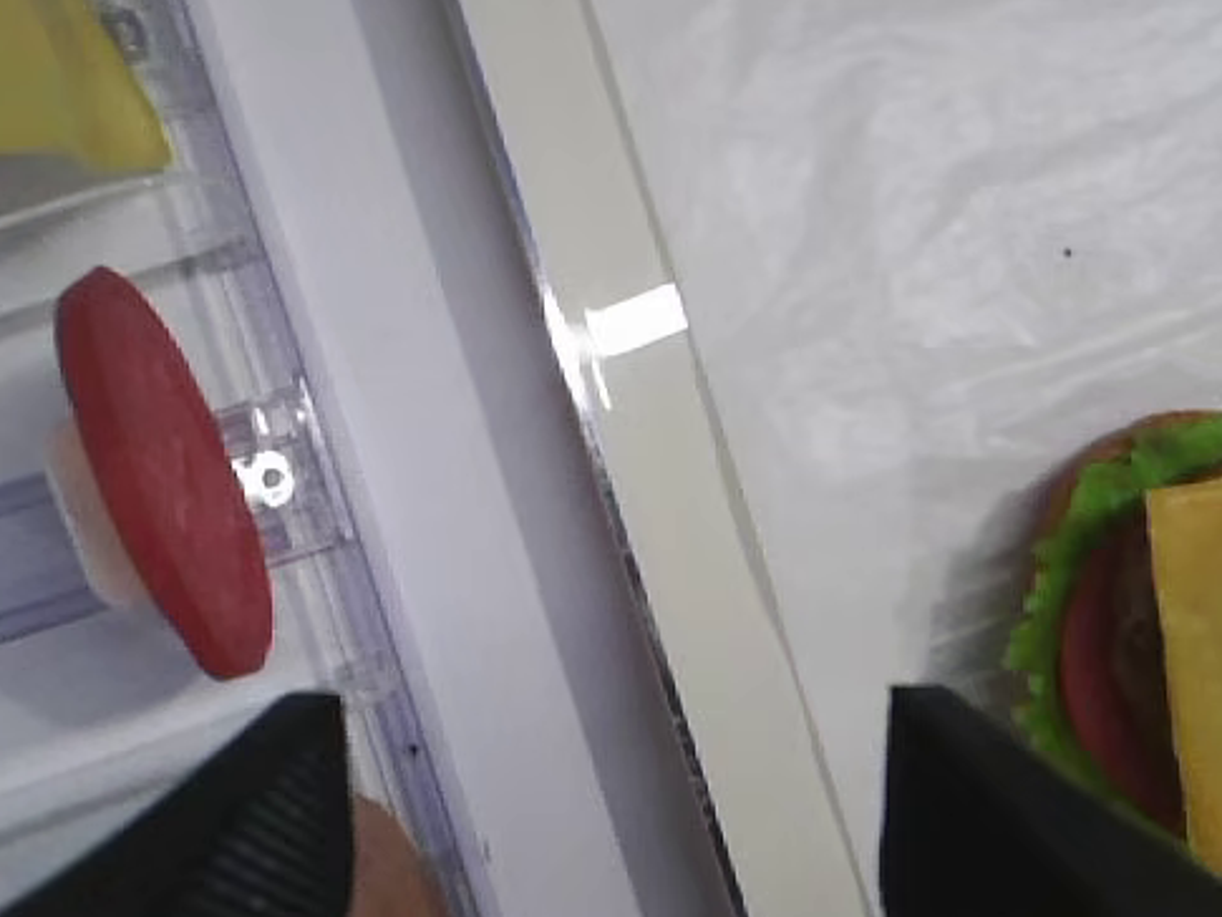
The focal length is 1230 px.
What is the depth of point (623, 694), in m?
0.298
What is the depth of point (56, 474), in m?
0.231
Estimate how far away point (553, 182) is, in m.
0.295
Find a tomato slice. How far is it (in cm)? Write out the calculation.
Location: (157, 454)
Edges: (87, 275), (242, 674)
Size in the image = √((242 − 87)² + (674 − 275)²) = 428 px
Real size ≈ 7.9 cm
Depth = focal length × real size / size in the image = 1230 × 7.9 / 428 = 22.7 cm
